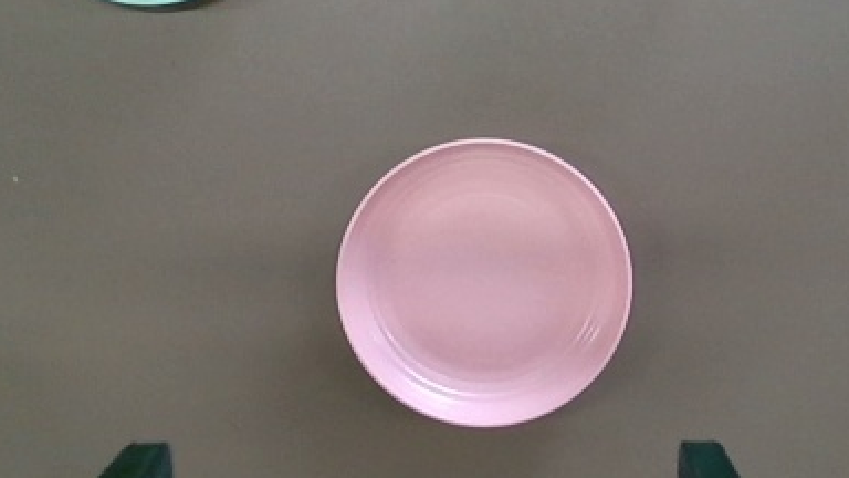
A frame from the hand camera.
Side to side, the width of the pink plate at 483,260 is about 19.8 cm.
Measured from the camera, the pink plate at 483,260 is 59.6 cm away.
